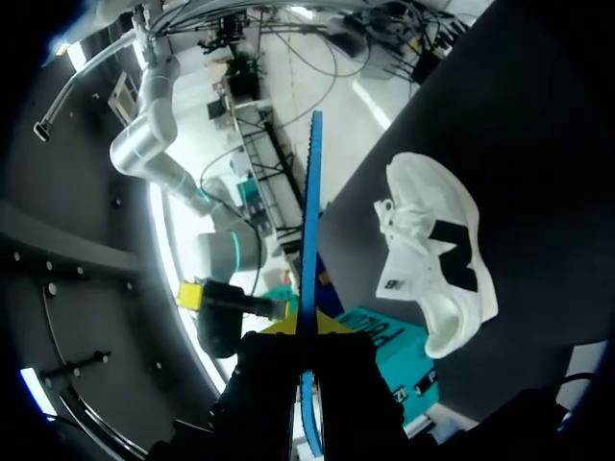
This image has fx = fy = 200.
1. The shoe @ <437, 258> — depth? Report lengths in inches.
Close to 8 inches.
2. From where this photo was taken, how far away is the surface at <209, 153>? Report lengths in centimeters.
I'd say 324 centimeters.
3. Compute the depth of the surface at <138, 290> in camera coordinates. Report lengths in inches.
I'd say 90 inches.
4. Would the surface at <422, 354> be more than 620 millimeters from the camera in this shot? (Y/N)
N
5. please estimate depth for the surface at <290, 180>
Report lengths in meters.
Approximately 3.48 meters.
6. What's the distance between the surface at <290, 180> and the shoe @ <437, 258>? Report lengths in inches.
Around 136 inches.
